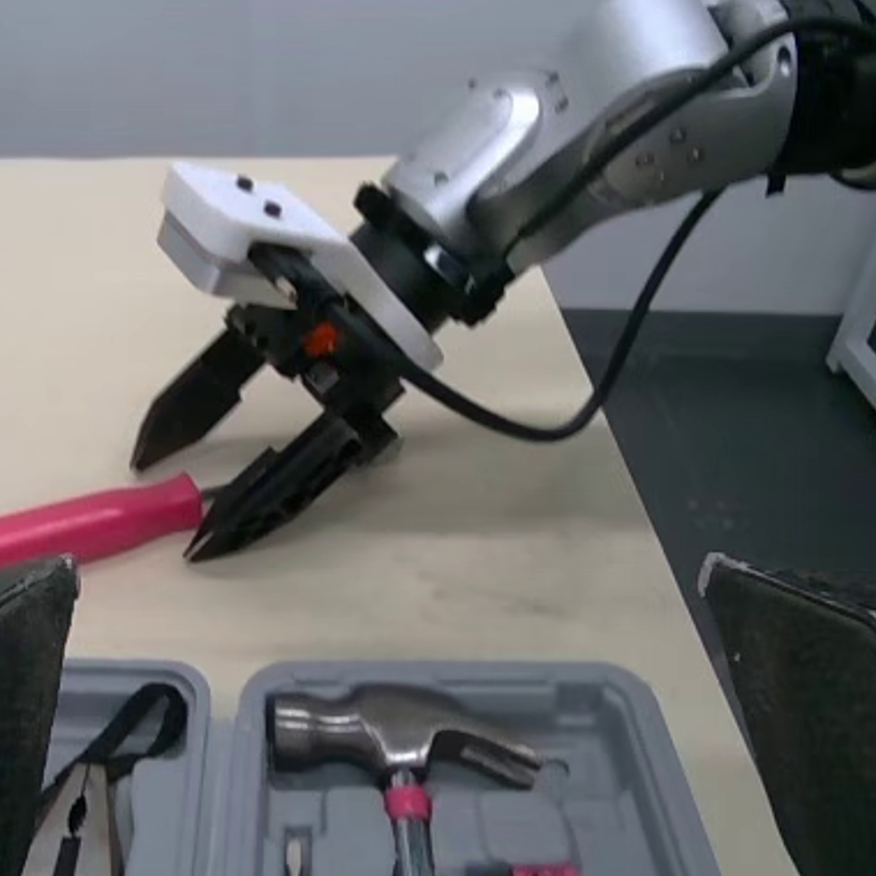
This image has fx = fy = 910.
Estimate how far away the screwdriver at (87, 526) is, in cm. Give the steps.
Actual size ≈ 2.3 cm
Edge pixels: (80, 496), (96, 558)
Apparent size = √((96 - 80)² + (558 - 496)²) = 64 px
Depth = focal length × actual size / apparent size = 910 × 2.3 / 64 = 32.7 cm
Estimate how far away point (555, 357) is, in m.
0.424
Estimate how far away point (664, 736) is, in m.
0.248
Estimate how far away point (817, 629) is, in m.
0.082
